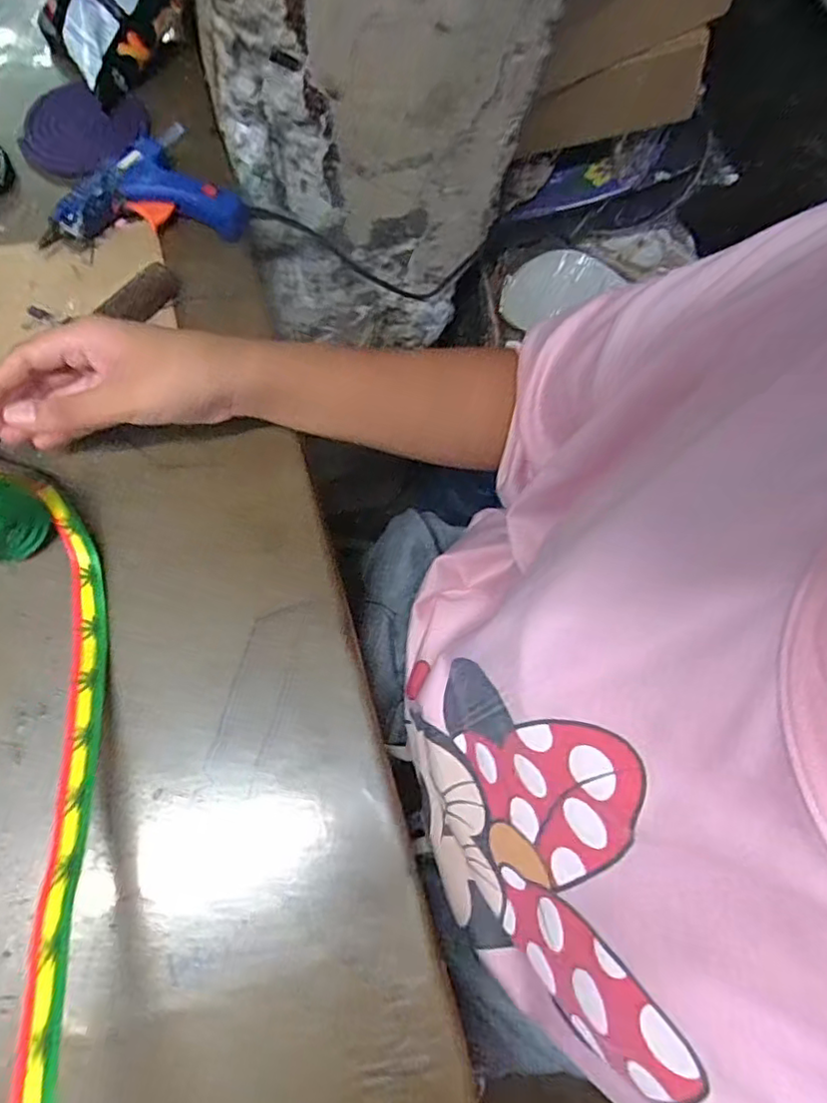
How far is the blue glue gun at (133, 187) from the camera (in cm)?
45.6
